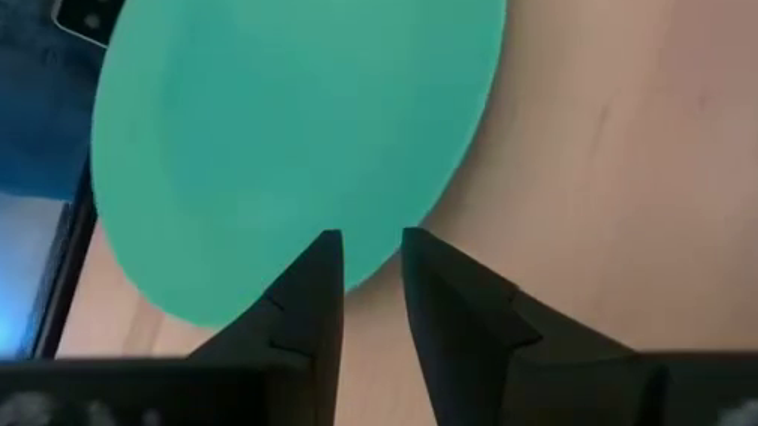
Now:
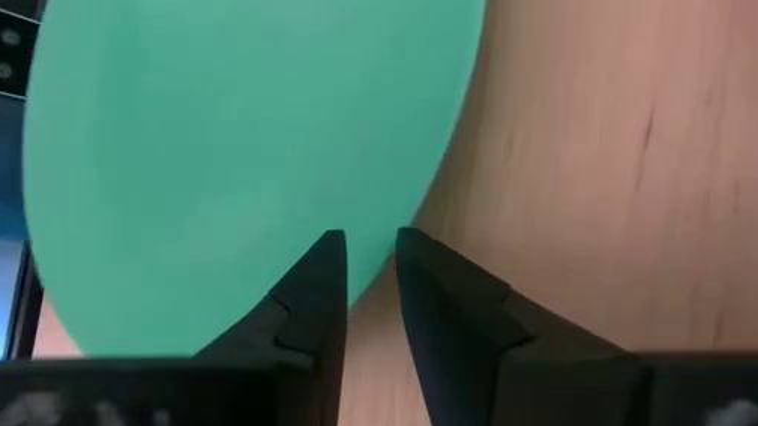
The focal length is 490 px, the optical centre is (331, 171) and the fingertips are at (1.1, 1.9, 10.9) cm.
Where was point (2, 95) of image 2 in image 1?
[89, 42]
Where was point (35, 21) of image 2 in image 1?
out of view
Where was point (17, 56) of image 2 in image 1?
[105, 11]
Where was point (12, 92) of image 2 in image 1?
[97, 40]
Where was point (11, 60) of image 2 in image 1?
[99, 14]
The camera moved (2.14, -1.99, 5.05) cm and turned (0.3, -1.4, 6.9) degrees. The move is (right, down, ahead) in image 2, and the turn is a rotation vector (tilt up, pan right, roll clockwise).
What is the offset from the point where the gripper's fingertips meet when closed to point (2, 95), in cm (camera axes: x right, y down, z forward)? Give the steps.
Match in image 1: (89, 42)
Lens distortion: small
With the camera's turn undone = (89, 42) rotated by (-0.3, 1.4, -6.9) degrees = (91, 75)
Parallax in x = 91 - 2 = 89 px
Pixels from centre = 91 - 331 = -240 px
Depth = (focal length * move right - pixels from centre * move ahead) / parallax = (490 * 2.14 - (-240) * 5.05) / 89 = (1048.6 - (-1212)) / 89 = 2260.6 / 89 = 25.4 cm
Right of the camera ≈ -17.3 cm
Down from the camera ≈ -4.0 cm
From the fingertips = (right, down, depth) - fingertips = (-17.3, -4.0, 25.4) - (1.1, 1.9, 10.9) = (-18.4, -5.9, 14.5) cm
Between the fingers? no
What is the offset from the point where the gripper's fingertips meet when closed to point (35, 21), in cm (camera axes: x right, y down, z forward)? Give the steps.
Match in image 1: out of view, so can't triangulate
Estimated depth ≈ 25.8 cm
Right of the camera ≈ -15.8 cm
Down from the camera ≈ -8.0 cm
From the fingertips = (right, down, depth) - fingertips = (-15.8, -8.0, 25.8) - (1.1, 1.9, 10.9) = (-16.9, -9.9, 14.9) cm
Between the fingers? no
